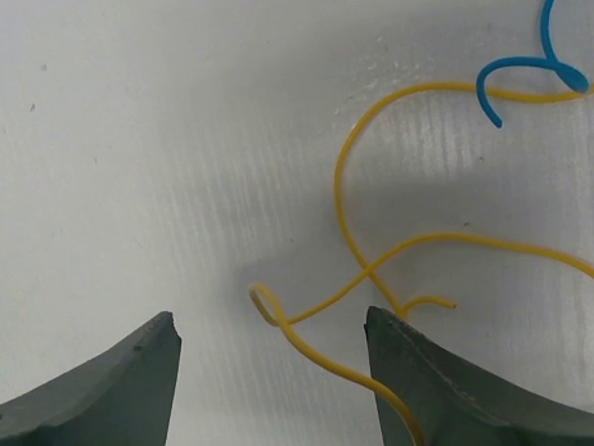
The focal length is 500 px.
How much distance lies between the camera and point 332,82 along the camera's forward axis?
0.151m

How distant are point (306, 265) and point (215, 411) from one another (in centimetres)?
7.3

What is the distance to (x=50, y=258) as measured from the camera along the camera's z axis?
20.7 centimetres

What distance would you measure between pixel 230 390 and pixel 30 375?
0.110 meters

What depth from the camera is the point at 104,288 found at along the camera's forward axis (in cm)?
19.9

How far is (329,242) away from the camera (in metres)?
0.160

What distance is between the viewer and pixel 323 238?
16.0cm

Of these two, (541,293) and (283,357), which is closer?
(541,293)

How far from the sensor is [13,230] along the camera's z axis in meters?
0.213

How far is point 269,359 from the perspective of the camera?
0.575 ft

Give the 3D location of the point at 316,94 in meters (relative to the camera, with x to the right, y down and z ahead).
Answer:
(0.006, -0.038, 0.154)

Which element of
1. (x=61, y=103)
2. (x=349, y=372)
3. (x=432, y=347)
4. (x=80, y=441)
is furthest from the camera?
(x=61, y=103)

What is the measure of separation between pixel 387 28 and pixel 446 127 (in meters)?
0.032

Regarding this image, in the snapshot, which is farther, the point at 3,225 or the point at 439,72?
the point at 3,225

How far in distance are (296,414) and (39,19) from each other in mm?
174

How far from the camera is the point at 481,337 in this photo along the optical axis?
0.482ft

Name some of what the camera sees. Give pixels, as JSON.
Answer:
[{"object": "yellow cable", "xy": [482, 242]}, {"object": "short blue cable", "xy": [574, 77]}]

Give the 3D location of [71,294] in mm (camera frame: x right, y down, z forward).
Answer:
(-96, 30, 206)
